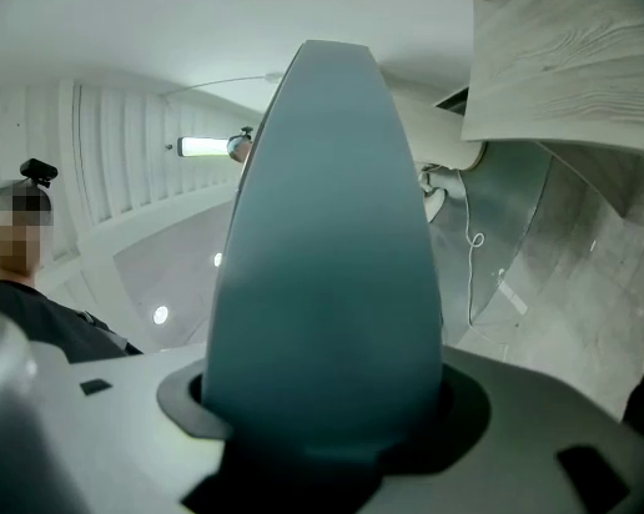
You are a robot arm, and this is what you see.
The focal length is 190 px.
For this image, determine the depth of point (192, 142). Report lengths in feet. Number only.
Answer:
5.0
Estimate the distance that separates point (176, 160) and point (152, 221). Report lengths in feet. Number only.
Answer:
2.8
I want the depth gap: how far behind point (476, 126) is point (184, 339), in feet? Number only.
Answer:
13.3
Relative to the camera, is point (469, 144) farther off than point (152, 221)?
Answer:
Nope
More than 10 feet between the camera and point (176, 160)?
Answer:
Nope
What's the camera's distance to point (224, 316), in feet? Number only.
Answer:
0.2
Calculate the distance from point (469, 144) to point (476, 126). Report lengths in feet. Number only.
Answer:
2.4
